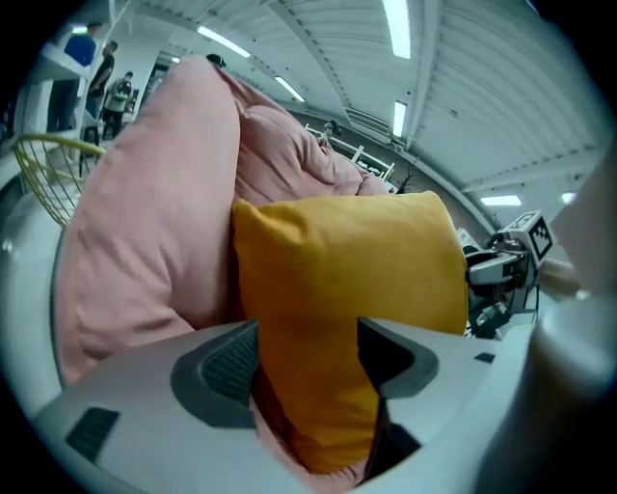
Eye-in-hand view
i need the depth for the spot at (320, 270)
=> 4.9 inches.
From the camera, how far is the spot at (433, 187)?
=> 123.9 inches.
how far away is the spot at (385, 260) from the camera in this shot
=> 5.1 inches.
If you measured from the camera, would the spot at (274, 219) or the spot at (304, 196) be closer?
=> The spot at (274, 219).
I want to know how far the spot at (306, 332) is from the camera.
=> 4.7 inches.
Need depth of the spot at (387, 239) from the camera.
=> 5.4 inches.
